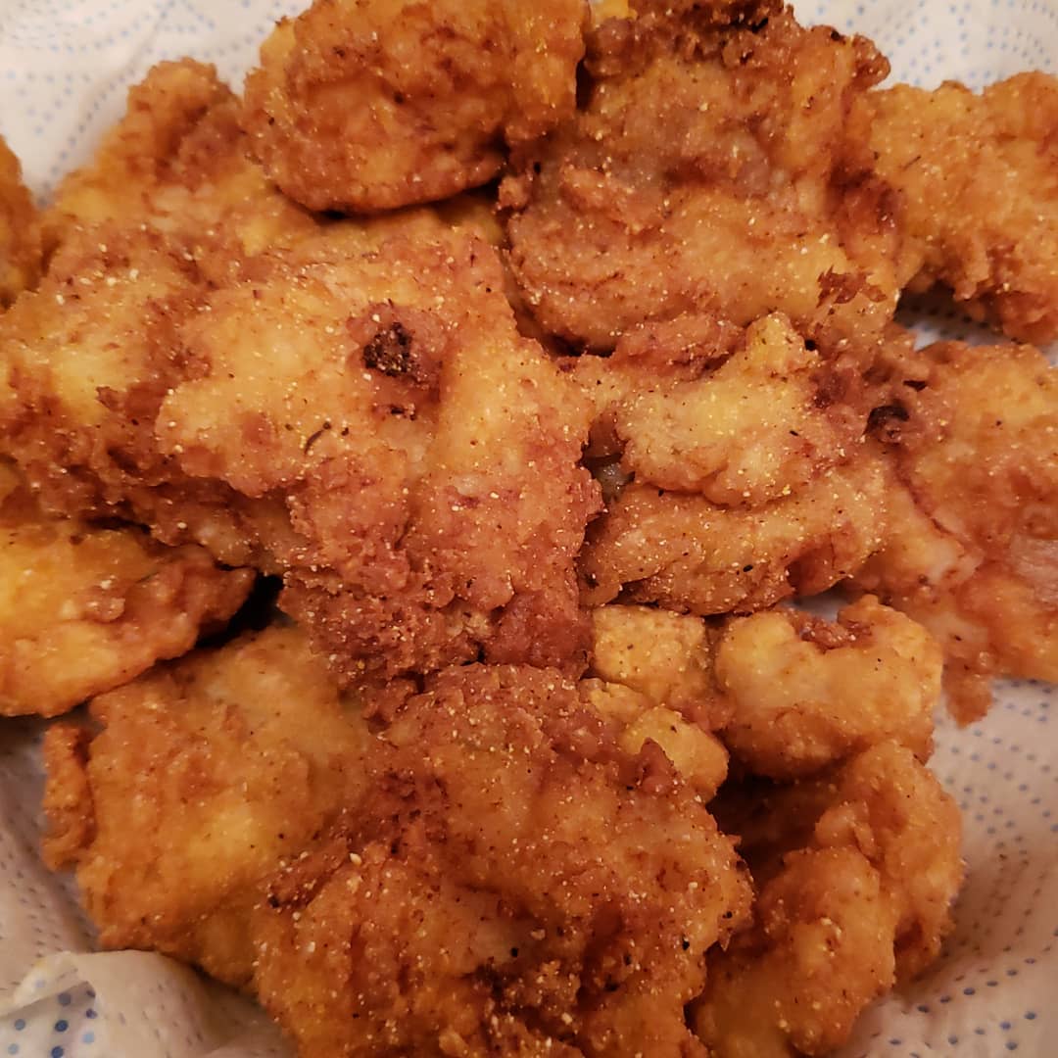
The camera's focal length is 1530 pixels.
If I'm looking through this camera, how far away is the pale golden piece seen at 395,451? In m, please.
0.281 m

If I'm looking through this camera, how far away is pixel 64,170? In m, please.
0.338 m

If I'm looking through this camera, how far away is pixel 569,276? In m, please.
0.312 m

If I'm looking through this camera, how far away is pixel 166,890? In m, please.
0.270 m

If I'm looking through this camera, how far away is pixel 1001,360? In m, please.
0.324 m

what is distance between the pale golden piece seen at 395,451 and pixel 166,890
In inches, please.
3.5 in

